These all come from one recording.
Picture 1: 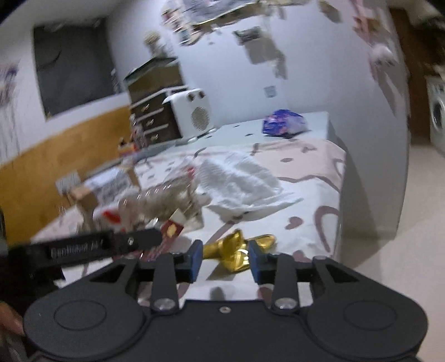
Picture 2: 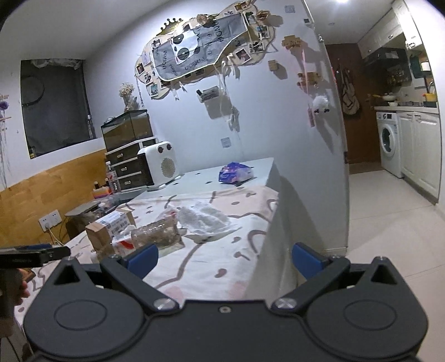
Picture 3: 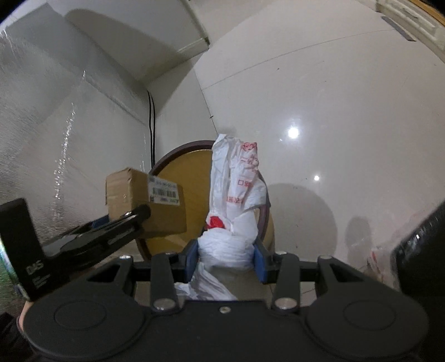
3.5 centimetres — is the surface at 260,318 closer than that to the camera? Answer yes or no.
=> No
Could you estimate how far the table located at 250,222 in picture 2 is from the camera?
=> 47.3 centimetres or so.
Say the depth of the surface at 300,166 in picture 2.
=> Looks like 113.5 centimetres.
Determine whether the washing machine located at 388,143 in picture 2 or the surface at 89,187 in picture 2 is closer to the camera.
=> That would be the surface at 89,187 in picture 2.
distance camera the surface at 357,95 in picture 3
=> That's 54.1 centimetres.
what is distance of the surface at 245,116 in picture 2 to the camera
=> 112.6 centimetres or so.
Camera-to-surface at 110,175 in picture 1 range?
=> Estimated at 34.3 centimetres.
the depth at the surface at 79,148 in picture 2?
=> That's 128.2 centimetres.
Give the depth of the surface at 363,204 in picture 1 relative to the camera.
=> Estimated at 96.5 centimetres.
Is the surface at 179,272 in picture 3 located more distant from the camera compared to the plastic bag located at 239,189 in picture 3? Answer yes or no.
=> No
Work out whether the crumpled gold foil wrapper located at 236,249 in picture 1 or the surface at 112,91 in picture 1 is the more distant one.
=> The surface at 112,91 in picture 1 lies farther out.
